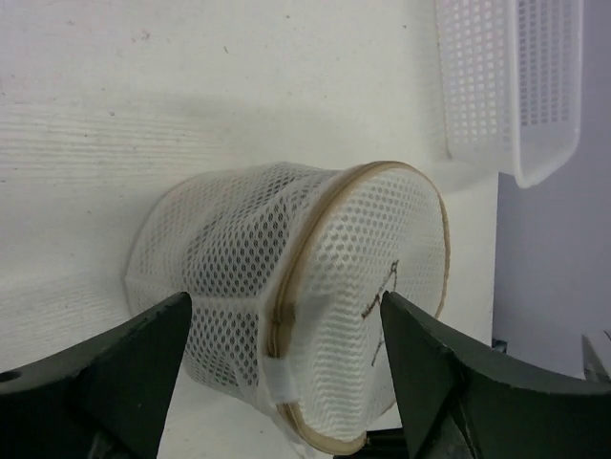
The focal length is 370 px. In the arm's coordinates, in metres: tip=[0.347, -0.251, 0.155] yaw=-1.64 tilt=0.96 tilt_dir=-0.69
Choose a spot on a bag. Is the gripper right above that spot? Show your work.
Bag: pixel (315, 295)
Where the gripper would land: (291, 294)
Offset right in the picture: about 0.010 m
Offset up in the picture: about -0.002 m
Picture right, in the arm's axes = (cos(yaw), sin(yaw)) = (cos(-1.64), sin(-1.64)) = (-0.069, -0.998)
Picture up, in the arm's axes = (-sin(yaw), cos(yaw)) = (0.998, -0.069)
Move = offset right * picture right + offset up * picture up = 0.010 * (-0.069, -0.998) + (-0.002) * (0.998, -0.069) = (-0.003, -0.010) m
Target = tip + move = (0.347, -0.251) + (-0.003, -0.010) = (0.344, -0.261) m
Distance to move = sqrt((-0.003)^2 + (-0.010)^2) = 0.010 m
Lined up (within 0.02 m)? 0.010 < 0.02, so yes
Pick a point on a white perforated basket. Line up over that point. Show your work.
White perforated basket: pixel (516, 86)
Where the gripper would land: (291, 294)
Offset right in the picture: about 0.341 m
Offset up in the picture: about 0.151 m
Picture right, in the arm's axes = (cos(yaw), sin(yaw)) = (cos(-1.64), sin(-1.64)) = (-0.069, -0.998)
Picture up, in the arm's axes = (-sin(yaw), cos(yaw)) = (0.998, -0.069)
Move = offset right * picture right + offset up * picture up = 0.341 * (-0.069, -0.998) + 0.151 * (0.998, -0.069) = (0.127, -0.351) m
Target = tip + move = (0.347, -0.251) + (0.127, -0.351) = (0.474, -0.602) m
Distance to move = sqrt(0.127^2 + (-0.351)^2) = 0.373 m
Lined up before the move (within 0.02 m)? 0.373 >= 0.02, so no
